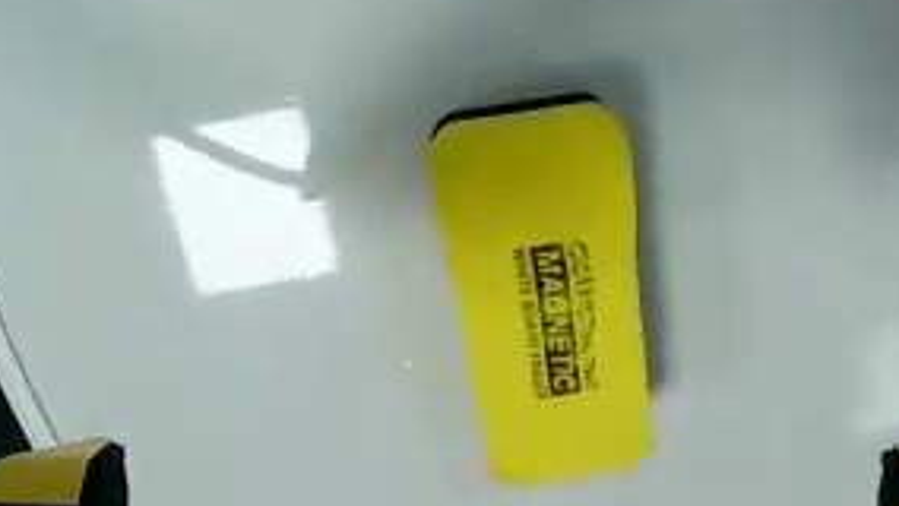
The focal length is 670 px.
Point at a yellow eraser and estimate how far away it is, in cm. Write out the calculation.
Pixel: (533, 178)
Endpoints: (460, 303), (636, 281)
Apparent size = √((636 − 460)² + (303 − 281)²) = 177 px
Real size ≈ 4.7 cm
Distance = focal length × real size ÷ apparent size = 670 × 4.7 ÷ 177 = 17.8 cm
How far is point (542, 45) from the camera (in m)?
0.18
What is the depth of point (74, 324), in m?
0.20
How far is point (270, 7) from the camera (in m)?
0.17
